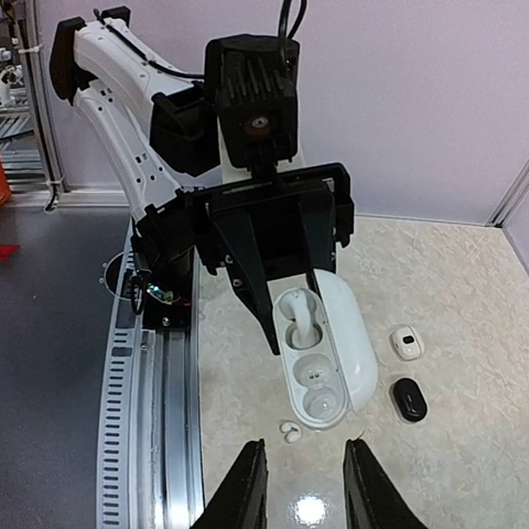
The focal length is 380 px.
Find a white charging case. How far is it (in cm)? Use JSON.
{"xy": [332, 375], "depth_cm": 14.7}
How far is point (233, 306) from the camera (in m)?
0.552
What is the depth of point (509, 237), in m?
0.847
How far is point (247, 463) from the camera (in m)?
0.079
